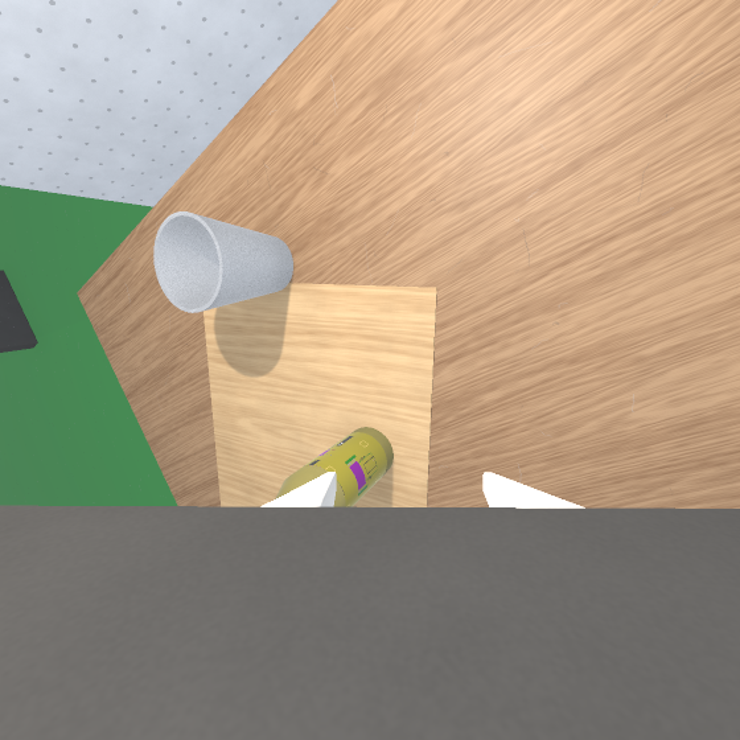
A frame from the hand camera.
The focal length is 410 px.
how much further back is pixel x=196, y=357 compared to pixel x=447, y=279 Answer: About 0.155 meters.
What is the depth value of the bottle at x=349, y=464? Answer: About 0.329 meters.
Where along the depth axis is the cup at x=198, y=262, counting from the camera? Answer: About 0.364 meters.
